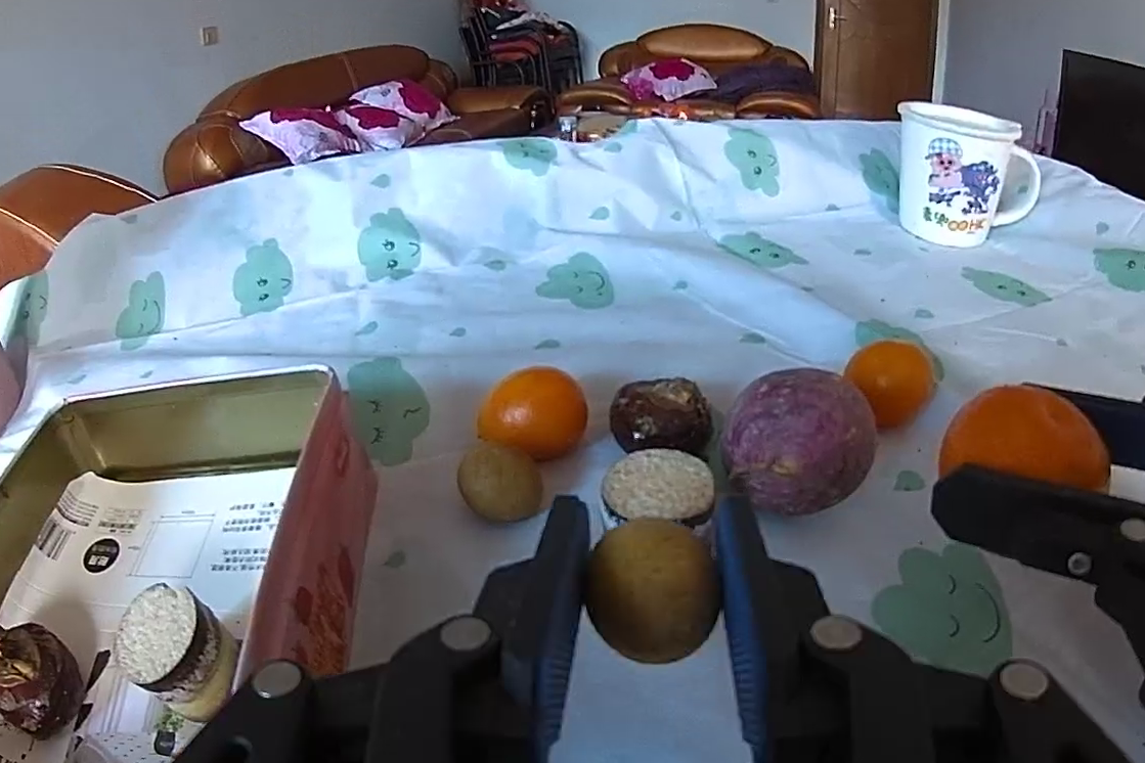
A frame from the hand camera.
(1) Of the two upright gridlines in a rule-of-thirds overlay, which one, right or left, is more distant from the purple fruit at (801,436)?
Solution: left
(2) Which side edge of the frame is the purple fruit at (801,436) farthest from: left or right?
Solution: left
(3) A robot reported the purple fruit at (801,436) as the more distant object compared with the small brown round fruit at (654,579). Was that report accurate?
Solution: yes
(4) Suppose the photo is turned upside down. Does the small brown round fruit at (654,579) end up nearer the top than the dark brown fruit at (654,413)?
Solution: yes
